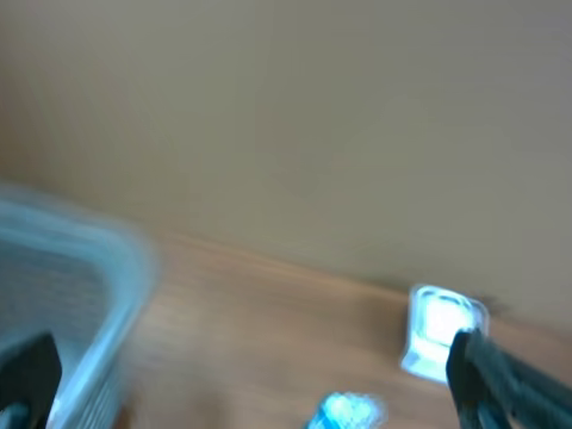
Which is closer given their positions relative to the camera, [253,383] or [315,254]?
[253,383]

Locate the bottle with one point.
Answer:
(344,412)

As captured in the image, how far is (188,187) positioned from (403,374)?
1.568 ft

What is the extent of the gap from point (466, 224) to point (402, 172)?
14.0 centimetres

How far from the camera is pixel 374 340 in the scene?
0.66m

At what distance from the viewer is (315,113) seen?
54.7 centimetres

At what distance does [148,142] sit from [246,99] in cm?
20.4

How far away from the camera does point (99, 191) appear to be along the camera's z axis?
2.454 feet

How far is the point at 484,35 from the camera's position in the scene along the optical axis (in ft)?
1.44

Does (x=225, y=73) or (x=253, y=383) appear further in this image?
(x=253, y=383)

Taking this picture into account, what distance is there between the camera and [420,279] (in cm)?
72.6

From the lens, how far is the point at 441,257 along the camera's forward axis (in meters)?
0.68

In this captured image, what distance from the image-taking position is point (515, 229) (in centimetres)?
60.8

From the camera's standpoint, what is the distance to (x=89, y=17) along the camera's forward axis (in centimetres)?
51.0

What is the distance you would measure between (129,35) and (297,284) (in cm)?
48.4

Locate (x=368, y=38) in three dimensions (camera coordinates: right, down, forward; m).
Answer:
(0.097, -0.208, 0.465)

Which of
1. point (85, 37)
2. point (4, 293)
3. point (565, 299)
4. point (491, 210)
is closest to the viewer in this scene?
point (4, 293)

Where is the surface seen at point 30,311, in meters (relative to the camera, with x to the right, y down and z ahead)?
(-0.342, 0.130, 0.488)
